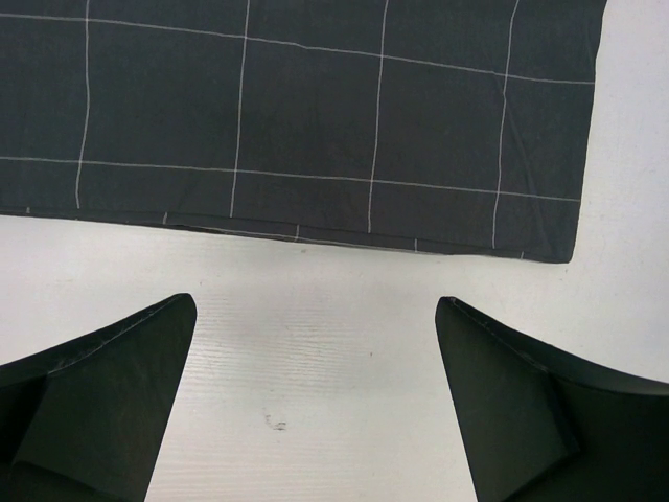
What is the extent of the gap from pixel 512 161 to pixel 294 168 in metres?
0.165

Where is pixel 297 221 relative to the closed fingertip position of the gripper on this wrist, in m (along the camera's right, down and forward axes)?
(-0.017, -0.042, 0.134)

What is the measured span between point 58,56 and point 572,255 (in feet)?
1.276

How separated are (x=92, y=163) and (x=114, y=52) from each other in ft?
0.236

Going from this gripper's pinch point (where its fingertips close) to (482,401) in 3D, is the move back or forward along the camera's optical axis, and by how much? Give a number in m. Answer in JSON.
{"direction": "back", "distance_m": 0.044}

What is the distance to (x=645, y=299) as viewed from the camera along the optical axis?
34.1 centimetres

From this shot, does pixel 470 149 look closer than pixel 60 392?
No

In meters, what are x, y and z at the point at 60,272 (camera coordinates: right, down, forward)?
(-0.180, 0.010, 0.269)

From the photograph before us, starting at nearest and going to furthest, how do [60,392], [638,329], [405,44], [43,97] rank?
1. [60,392]
2. [43,97]
3. [405,44]
4. [638,329]

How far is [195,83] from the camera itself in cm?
26.7

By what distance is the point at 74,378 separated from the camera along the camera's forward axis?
0.080 metres

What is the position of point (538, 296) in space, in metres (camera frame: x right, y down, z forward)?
(0.167, 0.031, 0.325)

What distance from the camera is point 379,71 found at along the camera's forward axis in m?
0.287

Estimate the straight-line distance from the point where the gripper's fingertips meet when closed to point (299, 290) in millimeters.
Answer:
146

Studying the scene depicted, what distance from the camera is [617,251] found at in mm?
333

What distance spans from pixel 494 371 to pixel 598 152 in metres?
0.307

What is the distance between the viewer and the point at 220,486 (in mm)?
297

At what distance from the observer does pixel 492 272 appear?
0.317 metres

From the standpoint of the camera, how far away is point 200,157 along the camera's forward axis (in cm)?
27.1

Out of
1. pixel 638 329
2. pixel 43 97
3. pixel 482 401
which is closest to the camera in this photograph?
pixel 482 401

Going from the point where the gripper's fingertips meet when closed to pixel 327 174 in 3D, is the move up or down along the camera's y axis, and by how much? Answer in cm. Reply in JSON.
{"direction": "up", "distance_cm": 7.5}

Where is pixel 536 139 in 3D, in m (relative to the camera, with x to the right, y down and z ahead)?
(0.158, -0.090, 0.310)

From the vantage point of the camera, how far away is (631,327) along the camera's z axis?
13.42 inches

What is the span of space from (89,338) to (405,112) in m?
0.255

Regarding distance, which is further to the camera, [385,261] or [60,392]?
[385,261]

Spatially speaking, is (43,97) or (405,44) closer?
(43,97)

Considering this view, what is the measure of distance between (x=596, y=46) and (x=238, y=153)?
0.284 m
